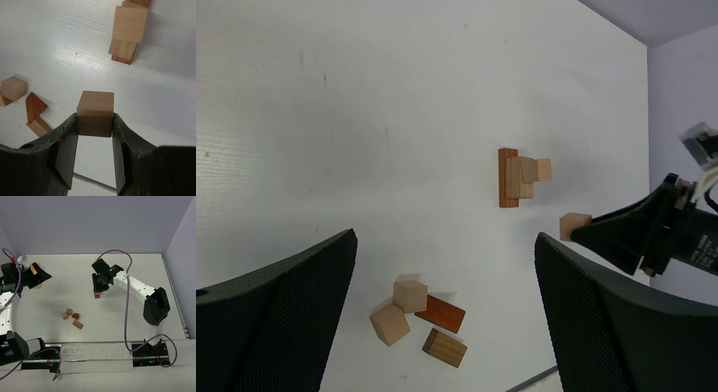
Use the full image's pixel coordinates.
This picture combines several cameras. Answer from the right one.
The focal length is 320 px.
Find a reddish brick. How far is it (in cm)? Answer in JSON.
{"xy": [440, 314], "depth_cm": 39.9}
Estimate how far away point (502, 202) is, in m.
0.485
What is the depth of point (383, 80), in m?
0.377
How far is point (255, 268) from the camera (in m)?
0.299
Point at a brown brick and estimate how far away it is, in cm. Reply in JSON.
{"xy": [445, 348], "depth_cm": 41.1}
